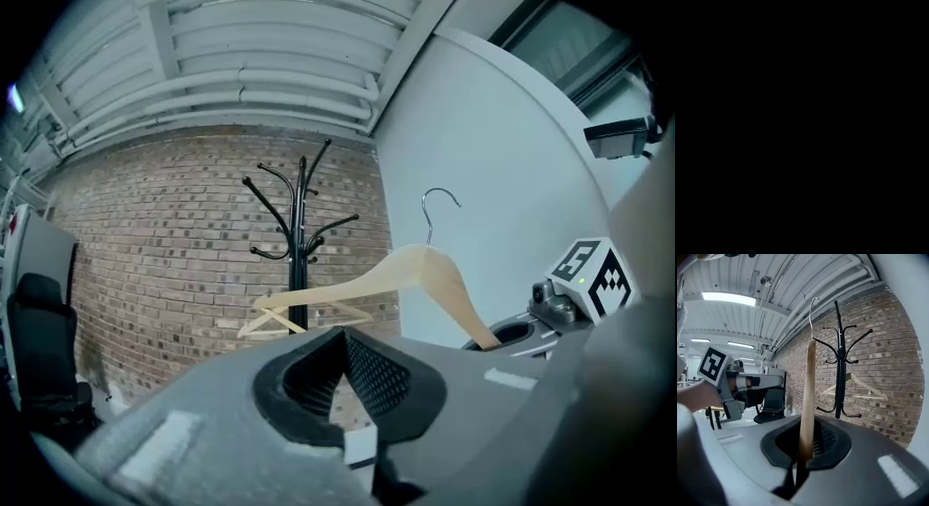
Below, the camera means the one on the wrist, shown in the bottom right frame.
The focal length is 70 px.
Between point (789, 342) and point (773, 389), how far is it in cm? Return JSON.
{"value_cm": 154}
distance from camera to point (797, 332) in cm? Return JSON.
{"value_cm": 184}
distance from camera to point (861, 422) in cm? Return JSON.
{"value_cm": 56}
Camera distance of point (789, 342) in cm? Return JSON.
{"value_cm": 221}
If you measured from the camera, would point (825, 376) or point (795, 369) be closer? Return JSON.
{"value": "point (825, 376)"}
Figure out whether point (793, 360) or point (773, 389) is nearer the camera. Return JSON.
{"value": "point (773, 389)"}
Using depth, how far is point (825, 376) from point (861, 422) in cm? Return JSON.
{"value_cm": 71}
